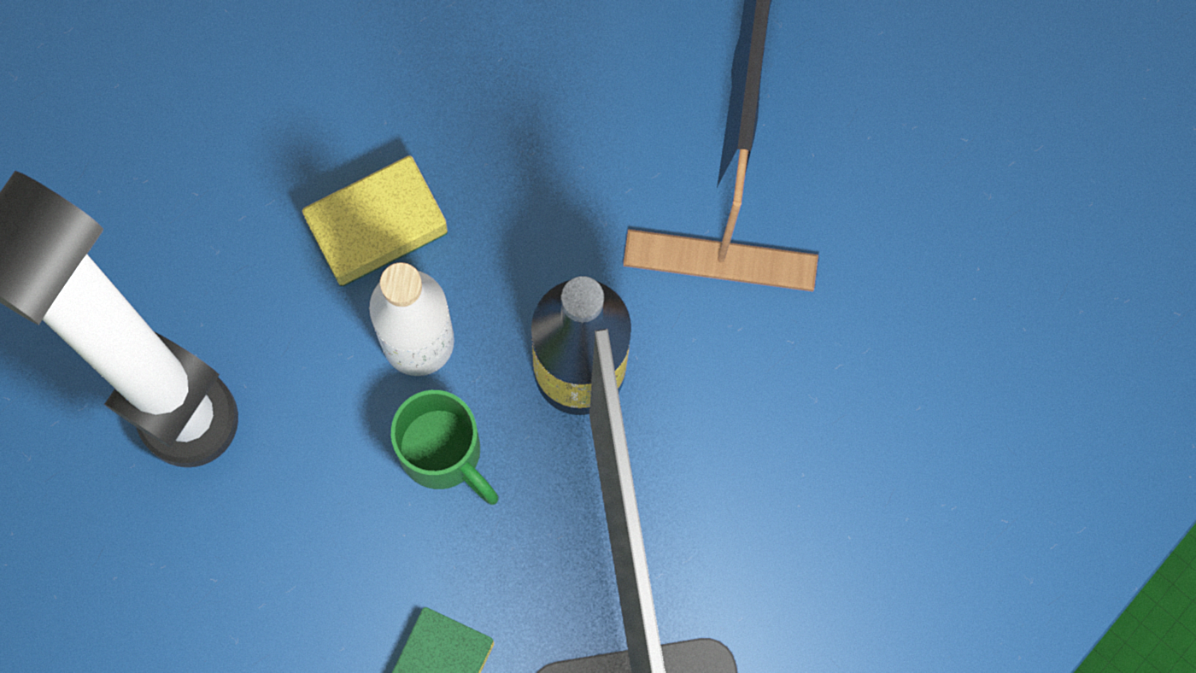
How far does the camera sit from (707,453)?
2097mm

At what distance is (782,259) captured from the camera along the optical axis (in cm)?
211.7

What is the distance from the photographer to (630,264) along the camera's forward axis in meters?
2.12

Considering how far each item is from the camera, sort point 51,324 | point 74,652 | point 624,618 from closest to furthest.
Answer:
point 51,324 < point 624,618 < point 74,652

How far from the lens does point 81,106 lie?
2.15 metres

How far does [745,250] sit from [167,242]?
484 mm

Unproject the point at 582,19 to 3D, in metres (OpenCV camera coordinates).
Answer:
(-0.013, -0.271, 2.166)

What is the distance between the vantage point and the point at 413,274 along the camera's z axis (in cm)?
188.6

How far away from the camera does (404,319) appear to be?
1.94 meters

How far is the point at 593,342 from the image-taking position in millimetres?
1884

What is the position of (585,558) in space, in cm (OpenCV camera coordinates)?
(-1.0, 18.2, 208.0)

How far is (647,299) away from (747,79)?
0.26 m

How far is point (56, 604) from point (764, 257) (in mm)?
647

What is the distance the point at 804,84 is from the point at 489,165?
27.7cm

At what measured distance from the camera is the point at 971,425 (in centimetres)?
210.5

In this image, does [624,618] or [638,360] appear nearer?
[624,618]

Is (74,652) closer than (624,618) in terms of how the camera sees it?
No
